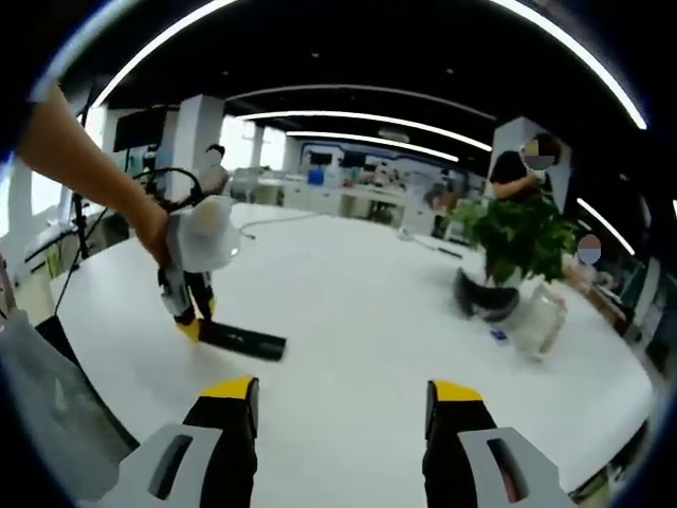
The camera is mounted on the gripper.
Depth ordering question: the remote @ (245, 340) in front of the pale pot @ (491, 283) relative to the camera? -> yes
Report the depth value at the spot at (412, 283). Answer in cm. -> Roughly 55.9 centimeters.
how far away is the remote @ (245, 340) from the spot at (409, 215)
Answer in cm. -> Roughly 256.2 centimeters.
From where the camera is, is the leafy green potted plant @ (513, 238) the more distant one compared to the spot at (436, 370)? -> yes
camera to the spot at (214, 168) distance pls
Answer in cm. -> Around 181.8 centimeters.
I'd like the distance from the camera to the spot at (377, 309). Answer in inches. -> 16.9 inches, roughly.
